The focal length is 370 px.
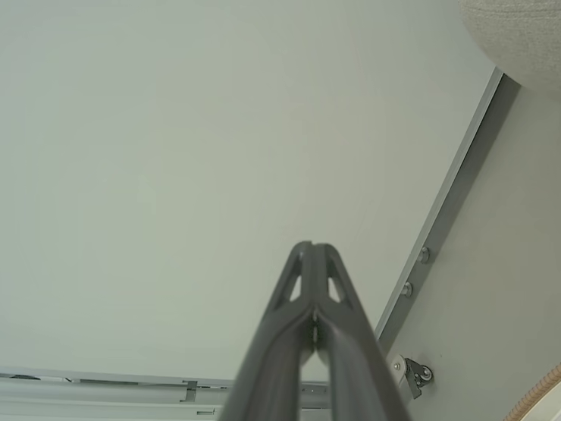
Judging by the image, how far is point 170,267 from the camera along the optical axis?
0.71 meters

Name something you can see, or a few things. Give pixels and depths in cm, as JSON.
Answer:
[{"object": "basket", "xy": [524, 410], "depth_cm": 36.3}]

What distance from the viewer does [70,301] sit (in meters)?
0.72

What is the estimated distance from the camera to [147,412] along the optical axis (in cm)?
72.7

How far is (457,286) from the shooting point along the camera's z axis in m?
0.71

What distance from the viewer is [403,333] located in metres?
0.87

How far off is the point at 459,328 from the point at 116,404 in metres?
0.69

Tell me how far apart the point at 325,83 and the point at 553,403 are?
0.51 m

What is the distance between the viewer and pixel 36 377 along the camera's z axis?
0.80 metres

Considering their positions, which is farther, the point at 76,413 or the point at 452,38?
the point at 76,413

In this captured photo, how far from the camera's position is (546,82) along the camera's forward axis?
27.0 centimetres

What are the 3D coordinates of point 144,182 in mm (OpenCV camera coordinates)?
(-224, -45, 629)

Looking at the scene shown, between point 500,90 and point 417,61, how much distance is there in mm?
219

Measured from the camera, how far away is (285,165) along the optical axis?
0.64 meters

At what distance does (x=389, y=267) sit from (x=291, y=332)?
733 millimetres

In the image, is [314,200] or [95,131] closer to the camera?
[95,131]

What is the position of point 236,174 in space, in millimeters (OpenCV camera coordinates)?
(-73, -61, 642)

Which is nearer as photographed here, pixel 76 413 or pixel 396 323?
pixel 76 413
